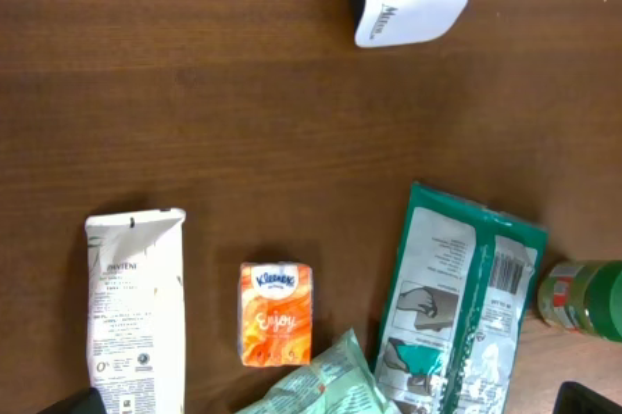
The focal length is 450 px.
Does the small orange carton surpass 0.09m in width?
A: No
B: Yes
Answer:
A
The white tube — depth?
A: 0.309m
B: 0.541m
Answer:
A
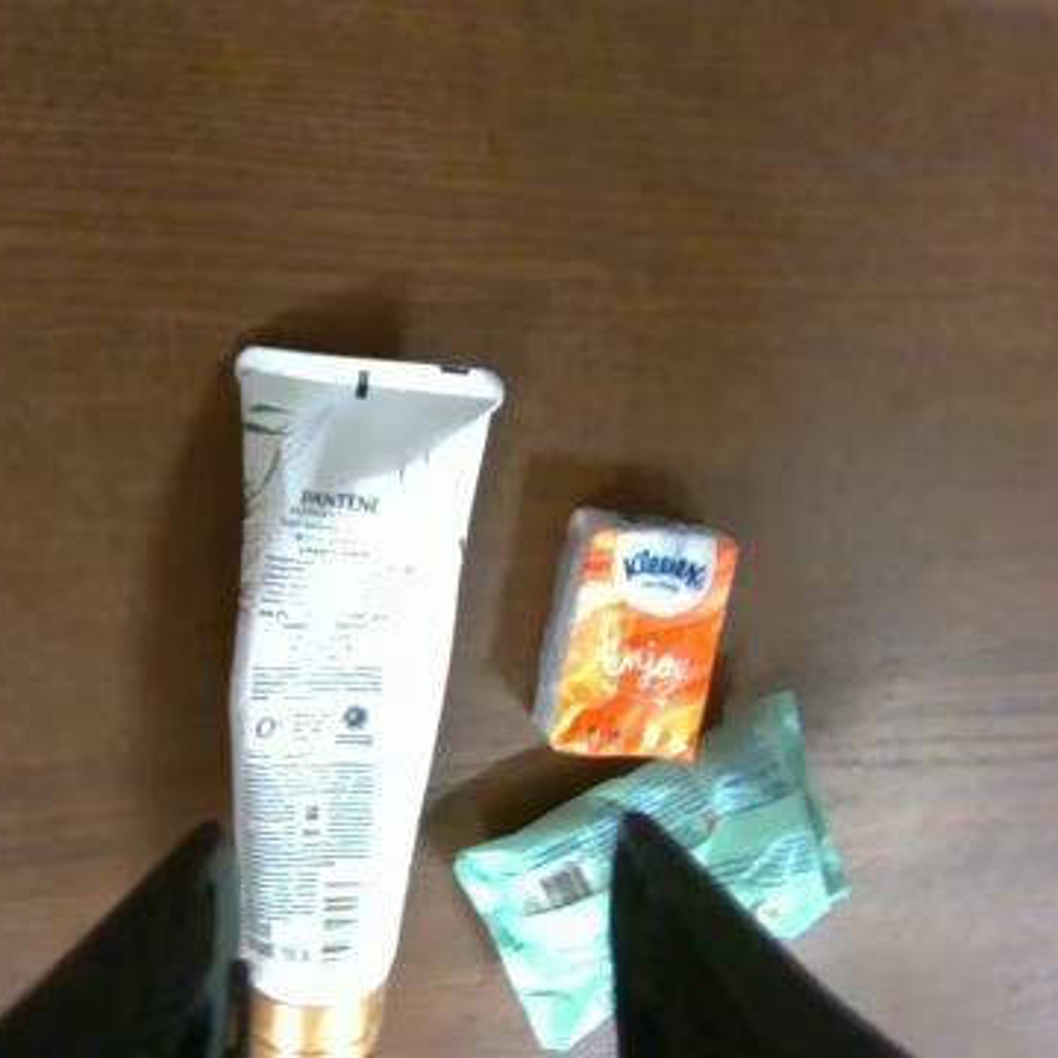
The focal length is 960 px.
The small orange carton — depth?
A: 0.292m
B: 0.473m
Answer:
A
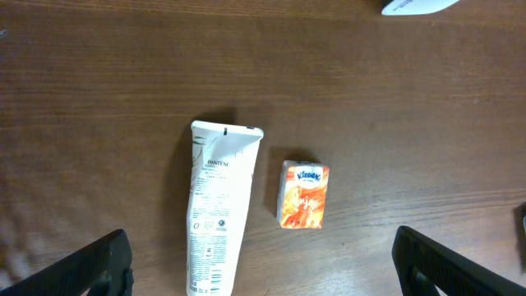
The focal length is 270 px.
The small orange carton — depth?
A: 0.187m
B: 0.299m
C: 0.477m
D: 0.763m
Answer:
B
